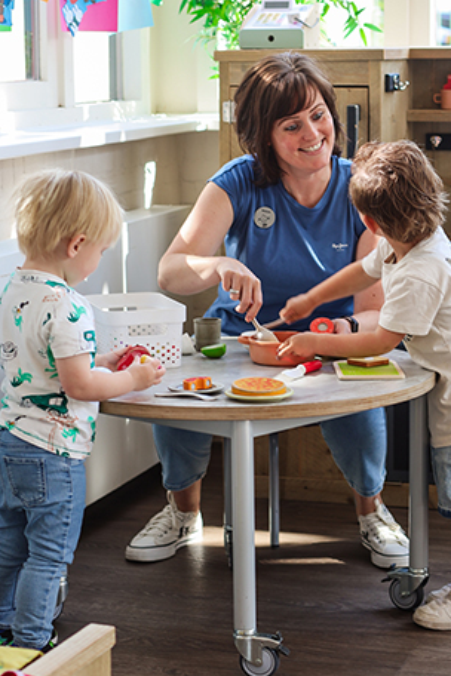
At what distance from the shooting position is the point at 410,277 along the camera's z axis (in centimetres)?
271

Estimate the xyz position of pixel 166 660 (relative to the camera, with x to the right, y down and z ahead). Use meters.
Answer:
(-0.12, 0.67, 2.78)

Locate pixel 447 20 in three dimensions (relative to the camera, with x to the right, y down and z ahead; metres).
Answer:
(0.71, -1.02, 4.16)

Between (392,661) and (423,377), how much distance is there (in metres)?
0.60

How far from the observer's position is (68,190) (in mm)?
2518

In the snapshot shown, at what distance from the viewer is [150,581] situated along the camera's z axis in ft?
10.6

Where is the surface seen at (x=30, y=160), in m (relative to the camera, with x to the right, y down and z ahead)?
(-0.51, -0.46, 3.41)

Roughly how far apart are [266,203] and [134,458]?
3.18ft

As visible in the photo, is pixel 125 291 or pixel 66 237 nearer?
pixel 66 237

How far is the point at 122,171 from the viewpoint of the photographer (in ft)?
13.1

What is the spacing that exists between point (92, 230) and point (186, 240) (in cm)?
68

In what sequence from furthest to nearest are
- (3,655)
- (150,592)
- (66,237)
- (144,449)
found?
(144,449)
(150,592)
(66,237)
(3,655)

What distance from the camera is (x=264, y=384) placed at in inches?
101

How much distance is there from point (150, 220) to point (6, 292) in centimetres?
134

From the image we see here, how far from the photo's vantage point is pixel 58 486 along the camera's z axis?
2.61 meters

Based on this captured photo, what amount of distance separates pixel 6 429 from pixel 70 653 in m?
0.65

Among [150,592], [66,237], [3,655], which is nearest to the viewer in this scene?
[3,655]

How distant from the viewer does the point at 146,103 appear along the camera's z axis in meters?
4.35

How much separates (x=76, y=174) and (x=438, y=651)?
49.5 inches

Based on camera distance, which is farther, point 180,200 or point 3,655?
point 180,200

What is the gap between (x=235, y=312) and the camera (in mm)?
3290

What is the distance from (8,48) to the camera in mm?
3562

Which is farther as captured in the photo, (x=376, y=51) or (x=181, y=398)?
(x=376, y=51)
